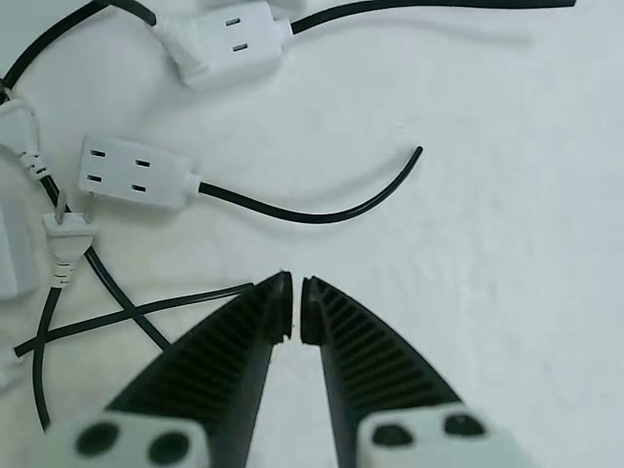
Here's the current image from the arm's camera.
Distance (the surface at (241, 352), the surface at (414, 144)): 0.157 metres
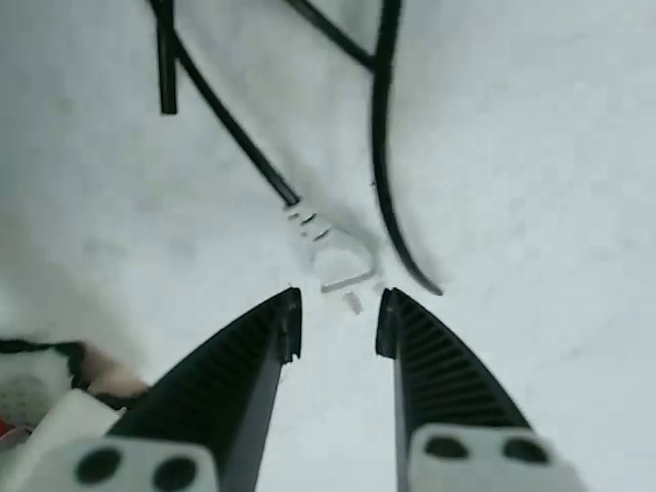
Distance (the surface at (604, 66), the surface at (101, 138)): 0.154 metres
